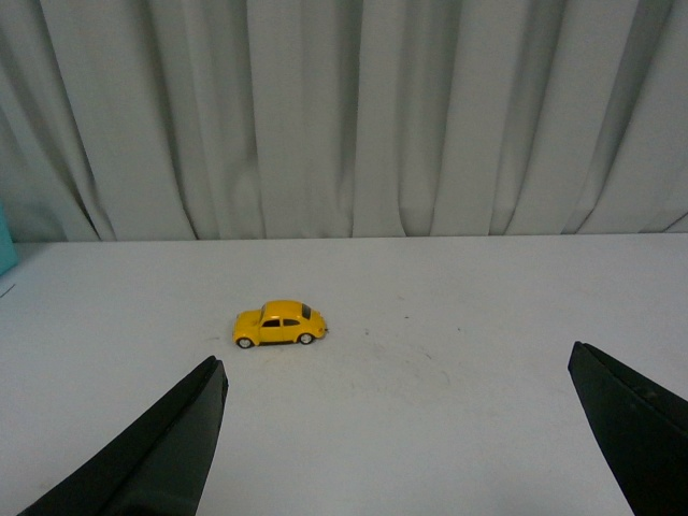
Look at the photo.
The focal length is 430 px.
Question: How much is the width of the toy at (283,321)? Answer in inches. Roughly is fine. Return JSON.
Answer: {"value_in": 2}

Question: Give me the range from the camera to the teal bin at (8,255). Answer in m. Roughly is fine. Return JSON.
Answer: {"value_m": 0.64}

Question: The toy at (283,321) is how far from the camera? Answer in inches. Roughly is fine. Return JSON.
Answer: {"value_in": 19}

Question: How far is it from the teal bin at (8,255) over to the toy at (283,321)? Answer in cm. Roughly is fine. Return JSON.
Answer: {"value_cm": 47}

